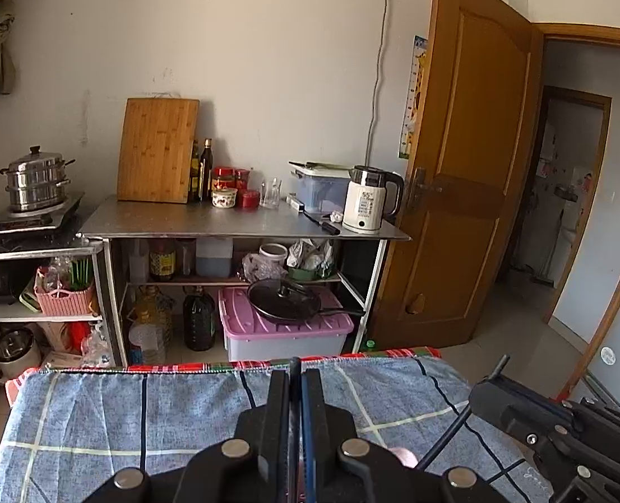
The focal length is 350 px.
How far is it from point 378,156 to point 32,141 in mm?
1606

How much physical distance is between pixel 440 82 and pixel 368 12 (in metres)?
0.527

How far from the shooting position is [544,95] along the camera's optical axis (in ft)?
7.873

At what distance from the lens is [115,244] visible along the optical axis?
1.061 m

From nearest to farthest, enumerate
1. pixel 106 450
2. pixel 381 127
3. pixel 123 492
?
1. pixel 123 492
2. pixel 106 450
3. pixel 381 127

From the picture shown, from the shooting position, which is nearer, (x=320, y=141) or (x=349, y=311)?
(x=349, y=311)

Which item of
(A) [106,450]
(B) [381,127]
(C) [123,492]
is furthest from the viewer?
(B) [381,127]

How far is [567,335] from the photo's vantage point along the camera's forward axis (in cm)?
219.6

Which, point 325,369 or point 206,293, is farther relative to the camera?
point 206,293

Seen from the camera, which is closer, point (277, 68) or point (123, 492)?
point (123, 492)

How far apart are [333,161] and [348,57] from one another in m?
0.508

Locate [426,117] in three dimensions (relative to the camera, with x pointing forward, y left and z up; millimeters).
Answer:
(1258, -468, 546)

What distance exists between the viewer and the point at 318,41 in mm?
1339

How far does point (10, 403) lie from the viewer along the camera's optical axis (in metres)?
0.409

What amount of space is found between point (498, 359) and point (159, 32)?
247.1 centimetres

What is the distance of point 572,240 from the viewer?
3.069 meters

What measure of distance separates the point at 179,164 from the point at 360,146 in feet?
2.729

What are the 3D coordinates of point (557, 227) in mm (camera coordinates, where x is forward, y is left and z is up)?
(3231, -2850, 362)

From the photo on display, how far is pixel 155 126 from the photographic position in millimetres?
1222

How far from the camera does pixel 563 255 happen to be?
3191 millimetres

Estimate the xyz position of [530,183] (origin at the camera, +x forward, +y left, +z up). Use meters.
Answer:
(2.853, -2.164, 0.727)

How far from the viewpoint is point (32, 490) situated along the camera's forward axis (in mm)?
229

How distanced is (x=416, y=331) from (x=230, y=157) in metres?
1.249
